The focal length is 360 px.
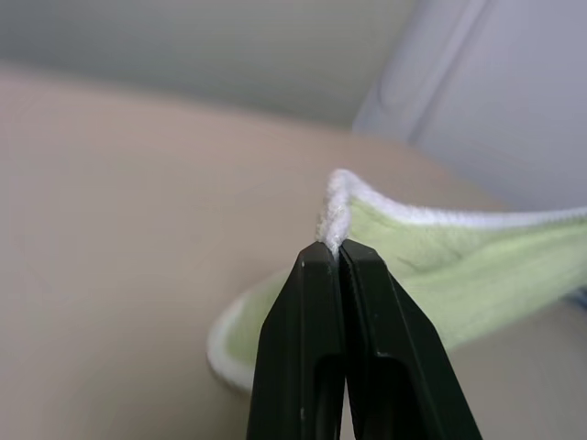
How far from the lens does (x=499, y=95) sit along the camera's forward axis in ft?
2.791

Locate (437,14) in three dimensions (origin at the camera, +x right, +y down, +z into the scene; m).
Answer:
(0.360, -0.525, 0.901)

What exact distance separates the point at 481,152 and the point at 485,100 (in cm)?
12.5

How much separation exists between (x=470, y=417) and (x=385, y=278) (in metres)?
0.027

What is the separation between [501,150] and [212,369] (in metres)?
0.887

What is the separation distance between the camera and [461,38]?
2.888 feet

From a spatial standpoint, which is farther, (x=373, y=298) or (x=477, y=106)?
(x=477, y=106)

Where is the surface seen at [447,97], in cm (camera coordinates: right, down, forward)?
(39.3, -32.3, 92.8)

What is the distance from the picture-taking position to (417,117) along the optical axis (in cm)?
98.6

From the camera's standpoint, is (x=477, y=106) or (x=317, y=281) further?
(x=477, y=106)

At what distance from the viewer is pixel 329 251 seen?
0.087 m

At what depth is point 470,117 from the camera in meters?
0.898

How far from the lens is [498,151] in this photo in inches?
33.94

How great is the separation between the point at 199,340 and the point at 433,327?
0.584 feet

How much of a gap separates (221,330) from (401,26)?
1.003 m

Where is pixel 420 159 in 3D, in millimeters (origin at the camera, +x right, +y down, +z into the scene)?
(287, -143, 824)

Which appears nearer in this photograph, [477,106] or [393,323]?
[393,323]

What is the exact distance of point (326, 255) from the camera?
82 mm

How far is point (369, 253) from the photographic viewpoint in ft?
0.269

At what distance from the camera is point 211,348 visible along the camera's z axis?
212mm
